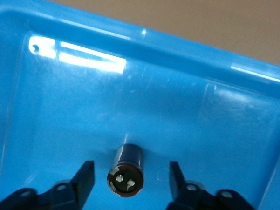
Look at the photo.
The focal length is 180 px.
the surface at (265,209) observed depth: 19 centimeters
camera depth of the capacitor located at (126,172): 15 centimeters
the surface at (96,76) camera depth: 18 centimeters
range the capacitor located at (126,172) to the surface at (204,71): 11 centimeters
the surface at (204,71) depth beyond the surface at (228,202): 7 centimeters
the surface at (176,111) depth from viewpoint: 19 centimeters
